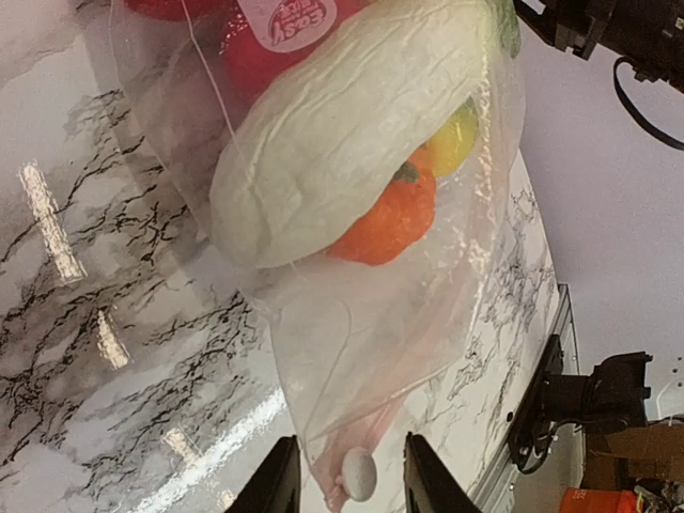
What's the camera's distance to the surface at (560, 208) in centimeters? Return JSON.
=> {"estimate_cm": 48.0}
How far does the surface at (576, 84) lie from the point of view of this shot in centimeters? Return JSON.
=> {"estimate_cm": 38.1}
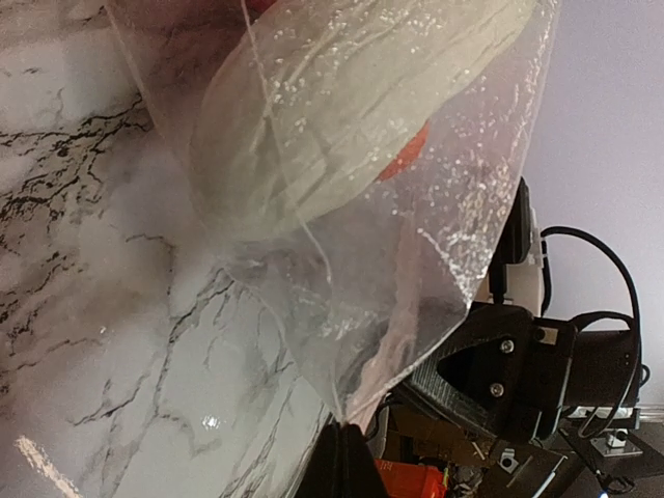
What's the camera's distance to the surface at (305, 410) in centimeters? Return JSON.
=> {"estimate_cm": 26.0}
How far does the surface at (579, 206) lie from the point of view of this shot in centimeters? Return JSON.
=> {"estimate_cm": 45.5}
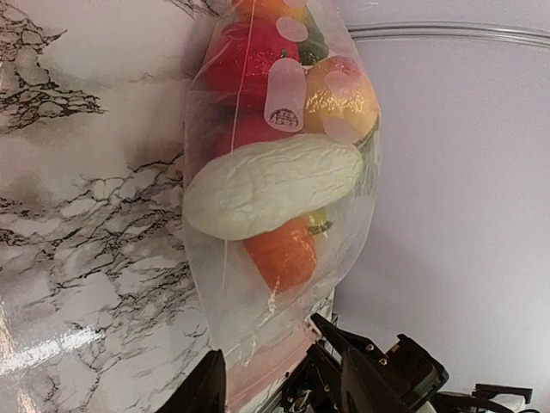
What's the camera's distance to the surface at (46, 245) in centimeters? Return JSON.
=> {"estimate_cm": 12.6}
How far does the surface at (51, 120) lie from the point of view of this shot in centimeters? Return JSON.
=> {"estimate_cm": 12.1}
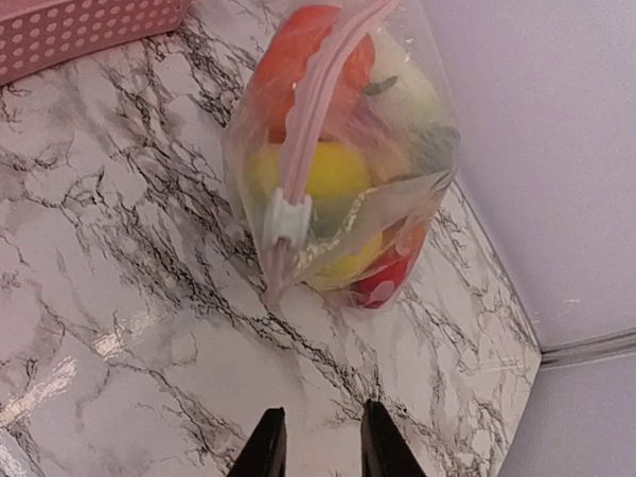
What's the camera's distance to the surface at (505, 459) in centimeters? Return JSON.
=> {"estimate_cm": 46.4}
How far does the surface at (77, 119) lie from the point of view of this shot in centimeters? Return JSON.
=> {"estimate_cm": 24.9}
